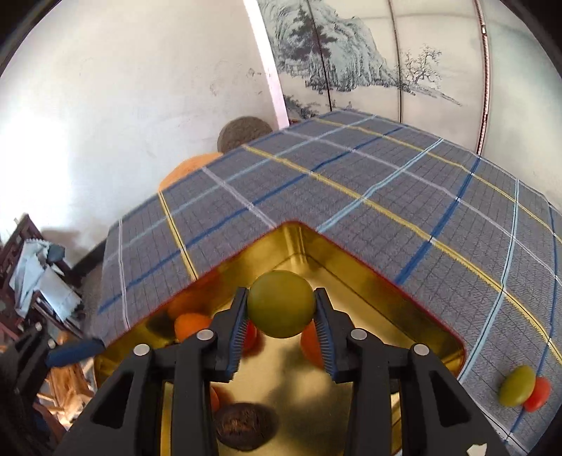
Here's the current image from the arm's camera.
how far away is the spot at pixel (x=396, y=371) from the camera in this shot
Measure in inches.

Maybe 2.4 inches.

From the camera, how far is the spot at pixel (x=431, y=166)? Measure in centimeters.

That's 28.3 centimeters.

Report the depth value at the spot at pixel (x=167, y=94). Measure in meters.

That's 1.064 meters.

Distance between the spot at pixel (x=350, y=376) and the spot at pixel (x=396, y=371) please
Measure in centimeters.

Straight line: 1.8 centimeters.

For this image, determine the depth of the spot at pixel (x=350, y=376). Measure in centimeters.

Looks like 6.2 centimeters.

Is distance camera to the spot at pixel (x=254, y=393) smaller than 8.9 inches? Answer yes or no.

Yes

